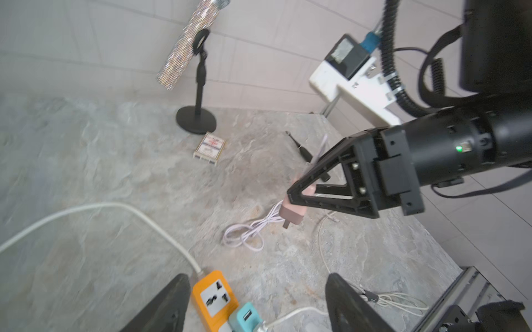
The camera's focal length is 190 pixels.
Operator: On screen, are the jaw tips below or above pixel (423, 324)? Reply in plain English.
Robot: In the image, the jaw tips are above pixel (423, 324).
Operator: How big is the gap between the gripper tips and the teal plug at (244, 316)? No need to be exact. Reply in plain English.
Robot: From the fingertips, the distance to the teal plug at (244, 316) comes to 0.19 m.
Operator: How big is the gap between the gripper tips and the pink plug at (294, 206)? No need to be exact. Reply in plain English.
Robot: From the fingertips, the distance to the pink plug at (294, 206) comes to 0.11 m.
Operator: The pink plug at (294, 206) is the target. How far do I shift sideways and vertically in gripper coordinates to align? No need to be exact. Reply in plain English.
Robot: In the end effector's frame, pointing the fingers straight at the pink plug at (294, 206) calls for a shift of 0.04 m right and 0.03 m down.
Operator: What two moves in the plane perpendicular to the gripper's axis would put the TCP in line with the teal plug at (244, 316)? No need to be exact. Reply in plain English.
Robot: In the end effector's frame, pointing the fingers straight at the teal plug at (244, 316) calls for a shift of 0.02 m left and 0.17 m down.
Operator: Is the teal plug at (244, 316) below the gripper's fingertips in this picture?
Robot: Yes.
